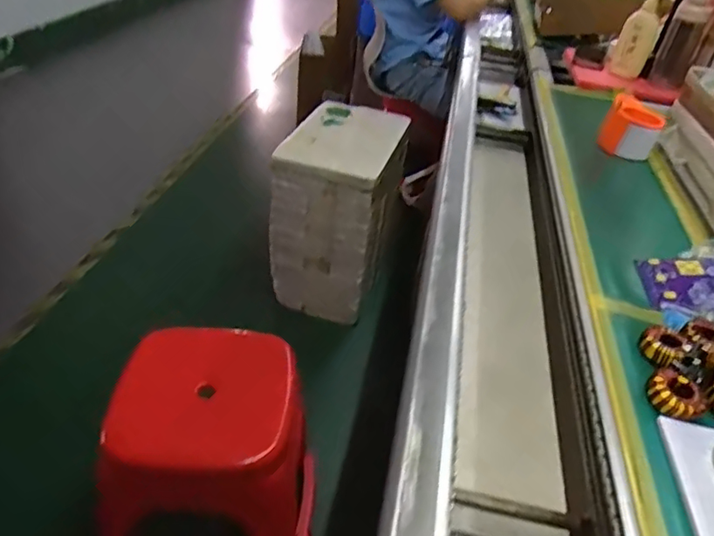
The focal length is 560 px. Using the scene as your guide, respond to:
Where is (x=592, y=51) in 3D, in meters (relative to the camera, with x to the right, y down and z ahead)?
(0.654, -0.603, 1.548)

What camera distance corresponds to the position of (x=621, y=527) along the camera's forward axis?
431mm

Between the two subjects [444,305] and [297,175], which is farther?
[297,175]

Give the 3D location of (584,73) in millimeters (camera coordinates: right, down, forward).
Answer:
(539, -460, 1320)

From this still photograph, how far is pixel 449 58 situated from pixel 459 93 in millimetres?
733

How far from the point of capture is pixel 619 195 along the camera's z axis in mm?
1067

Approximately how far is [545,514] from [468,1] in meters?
1.67

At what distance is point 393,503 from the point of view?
41.8cm

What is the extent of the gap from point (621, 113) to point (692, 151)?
0.20m

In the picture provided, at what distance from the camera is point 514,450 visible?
61.1cm

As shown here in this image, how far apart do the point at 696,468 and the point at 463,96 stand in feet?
2.53

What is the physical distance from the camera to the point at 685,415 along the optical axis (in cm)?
50.5

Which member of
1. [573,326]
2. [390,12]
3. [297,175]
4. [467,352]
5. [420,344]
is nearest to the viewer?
[420,344]

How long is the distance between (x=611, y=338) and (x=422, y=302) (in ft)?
0.66

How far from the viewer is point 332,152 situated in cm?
141.1

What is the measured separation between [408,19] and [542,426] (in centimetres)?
153.0

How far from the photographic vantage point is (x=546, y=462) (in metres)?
0.60

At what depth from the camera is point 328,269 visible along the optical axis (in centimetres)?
151.3

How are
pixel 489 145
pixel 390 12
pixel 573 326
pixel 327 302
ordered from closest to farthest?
pixel 573 326 → pixel 489 145 → pixel 327 302 → pixel 390 12

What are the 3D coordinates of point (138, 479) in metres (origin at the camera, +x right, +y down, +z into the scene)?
(-0.344, 0.333, 0.876)

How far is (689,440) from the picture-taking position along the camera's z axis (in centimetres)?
49.0

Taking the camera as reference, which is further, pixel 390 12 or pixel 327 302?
pixel 390 12

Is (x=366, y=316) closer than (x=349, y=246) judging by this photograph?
No
